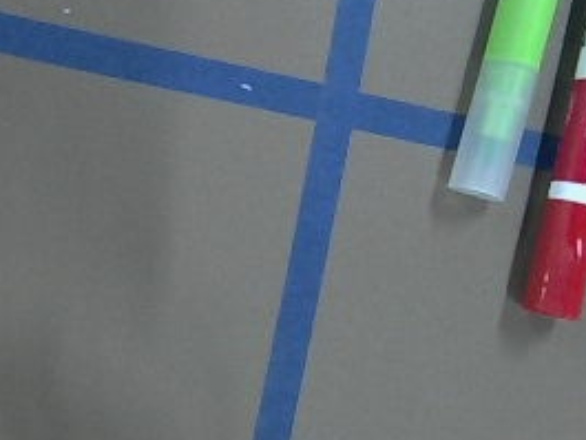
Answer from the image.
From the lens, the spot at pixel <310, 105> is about 10.8 inches away.
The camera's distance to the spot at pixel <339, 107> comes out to 10.9 inches.
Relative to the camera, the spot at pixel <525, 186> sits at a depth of 11.3 inches.
